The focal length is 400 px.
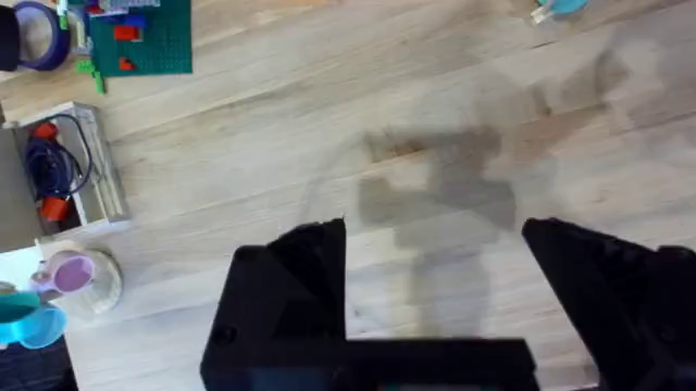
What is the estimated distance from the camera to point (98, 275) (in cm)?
59.7

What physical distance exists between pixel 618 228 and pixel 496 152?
17.8cm

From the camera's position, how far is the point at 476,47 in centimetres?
51.6

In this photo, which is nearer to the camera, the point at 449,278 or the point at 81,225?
the point at 449,278

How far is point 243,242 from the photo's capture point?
22.89 inches

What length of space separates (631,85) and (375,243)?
377 millimetres

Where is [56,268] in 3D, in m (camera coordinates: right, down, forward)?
(-0.395, 0.095, 0.542)

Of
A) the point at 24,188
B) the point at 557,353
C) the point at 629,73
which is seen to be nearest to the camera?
the point at 629,73

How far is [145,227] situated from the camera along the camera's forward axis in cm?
60.4

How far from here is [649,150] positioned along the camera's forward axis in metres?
0.49

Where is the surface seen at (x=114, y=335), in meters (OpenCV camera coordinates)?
(-0.362, 0.213, 0.623)

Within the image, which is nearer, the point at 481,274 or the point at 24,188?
the point at 481,274

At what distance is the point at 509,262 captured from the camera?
525 mm

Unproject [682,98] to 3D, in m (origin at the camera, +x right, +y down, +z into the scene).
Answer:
(0.411, -0.124, 0.483)

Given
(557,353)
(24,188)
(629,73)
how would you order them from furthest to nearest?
1. (24,188)
2. (557,353)
3. (629,73)

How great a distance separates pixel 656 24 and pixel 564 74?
116 millimetres

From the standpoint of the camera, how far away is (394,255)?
0.55m

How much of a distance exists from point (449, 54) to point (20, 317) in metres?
0.65

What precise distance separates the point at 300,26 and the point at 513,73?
292 mm

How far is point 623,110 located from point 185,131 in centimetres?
59.0

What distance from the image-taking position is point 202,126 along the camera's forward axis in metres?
0.58

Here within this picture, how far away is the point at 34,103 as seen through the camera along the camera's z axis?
62.3 cm
